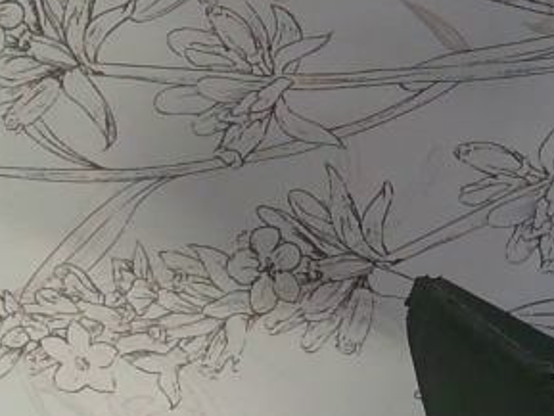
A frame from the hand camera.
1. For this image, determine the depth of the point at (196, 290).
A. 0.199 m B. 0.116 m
A
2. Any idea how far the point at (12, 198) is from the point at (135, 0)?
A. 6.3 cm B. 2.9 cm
A
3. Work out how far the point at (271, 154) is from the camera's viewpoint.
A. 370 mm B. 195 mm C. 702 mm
B
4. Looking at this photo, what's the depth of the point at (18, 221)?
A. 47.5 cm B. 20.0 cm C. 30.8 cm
B
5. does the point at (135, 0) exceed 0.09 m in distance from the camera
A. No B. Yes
B
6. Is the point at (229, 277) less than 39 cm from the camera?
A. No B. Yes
B
